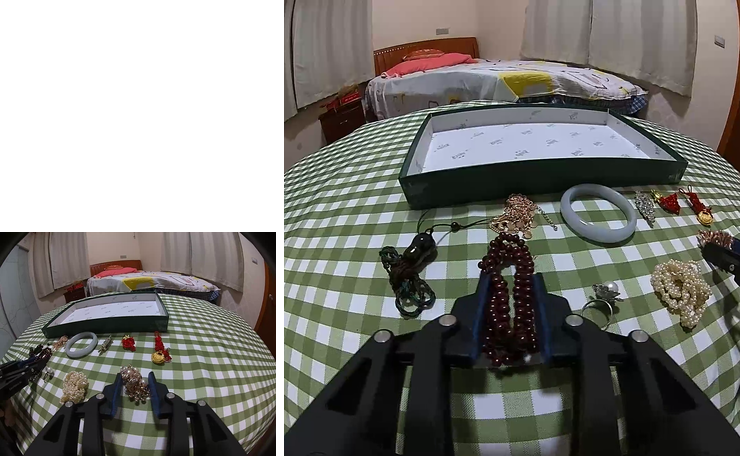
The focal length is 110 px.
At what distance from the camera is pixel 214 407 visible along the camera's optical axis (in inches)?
3.33

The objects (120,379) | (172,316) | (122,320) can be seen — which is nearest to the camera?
(120,379)

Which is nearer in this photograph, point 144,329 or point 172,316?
point 144,329

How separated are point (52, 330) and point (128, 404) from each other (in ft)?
0.840

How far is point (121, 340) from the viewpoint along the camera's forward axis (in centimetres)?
19.1

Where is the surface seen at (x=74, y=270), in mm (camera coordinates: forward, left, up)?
(1559, 1352, 1793)

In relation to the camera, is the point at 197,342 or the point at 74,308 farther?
the point at 74,308

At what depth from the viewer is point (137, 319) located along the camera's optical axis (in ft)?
0.604

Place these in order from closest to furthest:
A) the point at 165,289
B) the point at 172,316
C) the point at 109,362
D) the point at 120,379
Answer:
the point at 120,379
the point at 109,362
the point at 172,316
the point at 165,289

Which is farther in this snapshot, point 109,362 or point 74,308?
point 74,308

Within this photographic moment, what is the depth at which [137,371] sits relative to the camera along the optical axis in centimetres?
12.3

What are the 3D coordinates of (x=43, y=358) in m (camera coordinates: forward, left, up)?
(0.154, 0.182, -0.017)

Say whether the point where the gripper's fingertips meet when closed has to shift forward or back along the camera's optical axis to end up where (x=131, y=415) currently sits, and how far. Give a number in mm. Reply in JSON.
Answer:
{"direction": "back", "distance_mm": 33}

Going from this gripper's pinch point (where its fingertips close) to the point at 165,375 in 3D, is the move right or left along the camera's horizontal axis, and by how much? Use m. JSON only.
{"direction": "right", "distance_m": 0.038}

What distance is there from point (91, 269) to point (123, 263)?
824mm

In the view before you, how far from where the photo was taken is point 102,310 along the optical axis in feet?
1.035

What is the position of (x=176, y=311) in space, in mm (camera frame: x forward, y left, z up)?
(278, -124, 115)

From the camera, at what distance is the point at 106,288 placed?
0.788 meters

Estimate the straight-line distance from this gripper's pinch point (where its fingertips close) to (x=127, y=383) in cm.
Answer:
2.0

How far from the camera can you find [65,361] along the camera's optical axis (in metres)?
0.161

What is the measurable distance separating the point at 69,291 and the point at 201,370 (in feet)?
7.862

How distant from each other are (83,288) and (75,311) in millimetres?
1969

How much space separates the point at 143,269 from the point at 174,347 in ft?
9.948

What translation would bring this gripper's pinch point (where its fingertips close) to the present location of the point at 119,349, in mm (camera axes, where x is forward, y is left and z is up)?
(45, 26, 38)

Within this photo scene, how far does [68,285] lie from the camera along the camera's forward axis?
173.0 cm

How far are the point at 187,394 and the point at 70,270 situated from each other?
2750mm

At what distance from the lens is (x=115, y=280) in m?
0.601
